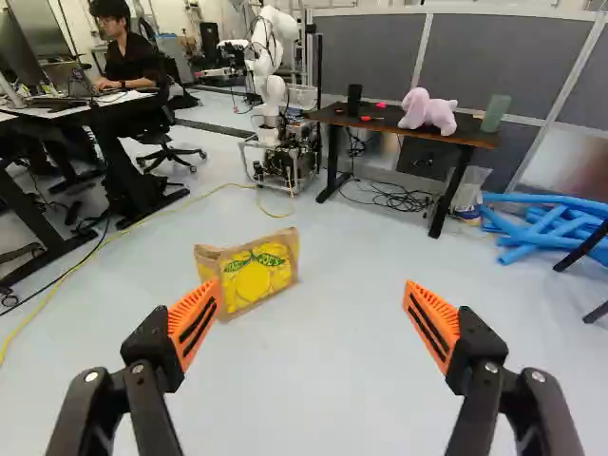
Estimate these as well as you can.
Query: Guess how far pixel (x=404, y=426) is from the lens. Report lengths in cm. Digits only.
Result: 77.3
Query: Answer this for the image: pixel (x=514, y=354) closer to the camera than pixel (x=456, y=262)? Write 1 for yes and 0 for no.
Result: 1
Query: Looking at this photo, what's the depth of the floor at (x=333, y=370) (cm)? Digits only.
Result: 91.4
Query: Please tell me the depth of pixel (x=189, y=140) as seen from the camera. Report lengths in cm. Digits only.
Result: 301.6
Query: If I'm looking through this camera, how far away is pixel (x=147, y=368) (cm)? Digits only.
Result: 10.3
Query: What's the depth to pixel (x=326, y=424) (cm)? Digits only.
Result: 77.6
